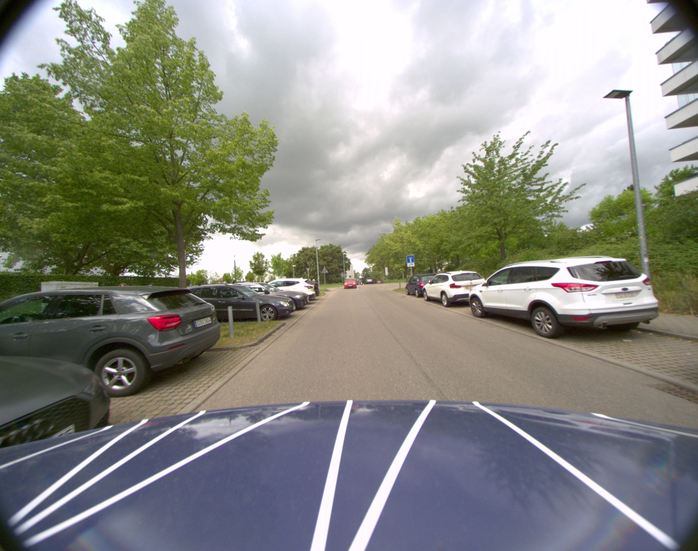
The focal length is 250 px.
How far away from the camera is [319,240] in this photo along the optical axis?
2848 cm

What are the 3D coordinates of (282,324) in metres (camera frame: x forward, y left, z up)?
(9.18, 2.54, -1.72)

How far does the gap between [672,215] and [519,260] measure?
19.5 ft

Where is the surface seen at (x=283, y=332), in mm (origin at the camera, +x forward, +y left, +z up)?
(7773, 2119, -1710)

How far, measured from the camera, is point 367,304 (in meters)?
14.2

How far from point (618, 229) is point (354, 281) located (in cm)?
2713

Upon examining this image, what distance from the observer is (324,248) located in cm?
6720

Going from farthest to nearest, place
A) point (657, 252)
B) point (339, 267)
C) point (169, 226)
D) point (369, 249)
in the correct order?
point (369, 249) > point (339, 267) > point (657, 252) > point (169, 226)

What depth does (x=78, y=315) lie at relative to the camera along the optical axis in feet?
12.0

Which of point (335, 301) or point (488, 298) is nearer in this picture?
point (488, 298)

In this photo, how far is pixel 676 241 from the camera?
755 cm

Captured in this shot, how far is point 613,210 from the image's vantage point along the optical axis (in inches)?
1653

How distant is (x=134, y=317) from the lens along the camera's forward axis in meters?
3.46

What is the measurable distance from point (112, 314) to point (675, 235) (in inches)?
565

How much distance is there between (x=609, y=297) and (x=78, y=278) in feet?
70.3

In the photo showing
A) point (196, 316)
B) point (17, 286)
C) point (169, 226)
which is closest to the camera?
point (196, 316)

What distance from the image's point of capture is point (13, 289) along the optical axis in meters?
11.4

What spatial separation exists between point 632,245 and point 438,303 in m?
7.40

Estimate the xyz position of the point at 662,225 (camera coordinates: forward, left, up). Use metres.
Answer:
(7.35, -9.35, 1.58)

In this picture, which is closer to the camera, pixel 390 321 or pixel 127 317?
pixel 127 317

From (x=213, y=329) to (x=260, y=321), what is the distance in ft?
13.3

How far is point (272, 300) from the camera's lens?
9.57 m

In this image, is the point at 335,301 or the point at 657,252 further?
the point at 335,301
